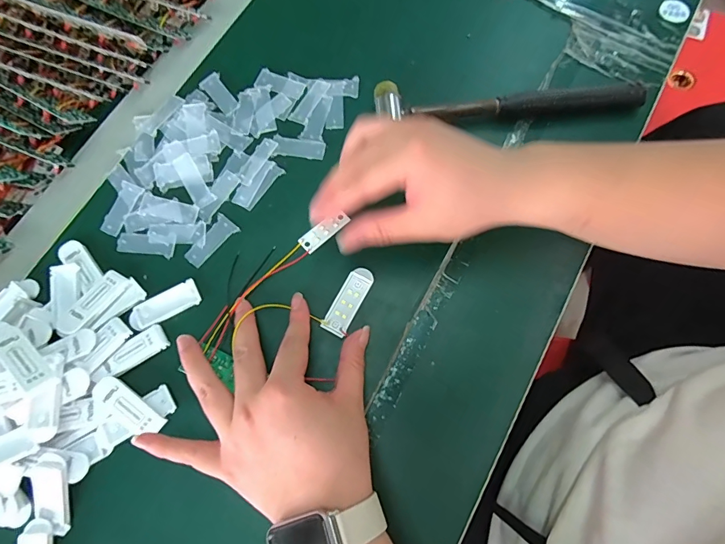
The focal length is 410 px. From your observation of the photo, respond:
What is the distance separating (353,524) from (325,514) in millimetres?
18

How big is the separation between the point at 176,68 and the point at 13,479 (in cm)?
36.4

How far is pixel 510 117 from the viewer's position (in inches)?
14.45

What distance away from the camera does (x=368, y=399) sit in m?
0.31

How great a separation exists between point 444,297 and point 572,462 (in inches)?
6.75

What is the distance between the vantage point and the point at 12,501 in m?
0.29

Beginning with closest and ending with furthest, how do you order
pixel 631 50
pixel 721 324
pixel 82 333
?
pixel 82 333 < pixel 631 50 < pixel 721 324

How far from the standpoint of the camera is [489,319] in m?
0.33

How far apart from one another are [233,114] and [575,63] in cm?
32.5

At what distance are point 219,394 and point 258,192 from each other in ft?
0.56

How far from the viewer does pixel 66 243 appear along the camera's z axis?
0.35 m

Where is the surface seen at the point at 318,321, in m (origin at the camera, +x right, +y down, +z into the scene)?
(-0.035, 0.039, 0.327)

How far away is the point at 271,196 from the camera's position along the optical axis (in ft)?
1.19

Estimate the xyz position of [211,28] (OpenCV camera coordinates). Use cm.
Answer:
(-15.0, -24.2, 41.0)

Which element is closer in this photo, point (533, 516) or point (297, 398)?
point (297, 398)

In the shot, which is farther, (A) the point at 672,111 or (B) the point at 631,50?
(A) the point at 672,111

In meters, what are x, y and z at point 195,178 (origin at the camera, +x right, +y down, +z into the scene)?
(-0.144, -0.080, 0.357)

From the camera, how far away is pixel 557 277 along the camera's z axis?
1.088 ft

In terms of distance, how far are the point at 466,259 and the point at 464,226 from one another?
62 millimetres

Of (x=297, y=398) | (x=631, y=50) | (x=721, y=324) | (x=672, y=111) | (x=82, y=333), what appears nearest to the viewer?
(x=297, y=398)

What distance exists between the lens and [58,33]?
0.39 meters

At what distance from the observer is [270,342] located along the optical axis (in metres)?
0.31

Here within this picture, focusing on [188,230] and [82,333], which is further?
[188,230]
